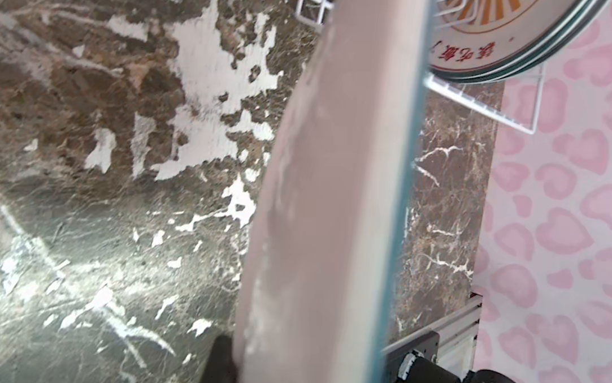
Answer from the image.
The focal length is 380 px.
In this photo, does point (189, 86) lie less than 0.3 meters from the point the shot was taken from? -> yes
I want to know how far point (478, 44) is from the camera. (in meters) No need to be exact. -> I'd estimate 0.31 meters.
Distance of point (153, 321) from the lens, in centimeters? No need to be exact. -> The camera is 25 centimeters from point (153, 321).
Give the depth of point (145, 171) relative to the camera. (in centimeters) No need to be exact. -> It's roughly 22 centimeters from the lens.
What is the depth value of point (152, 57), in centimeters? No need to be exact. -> It's about 21 centimeters away.
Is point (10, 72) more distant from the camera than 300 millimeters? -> no
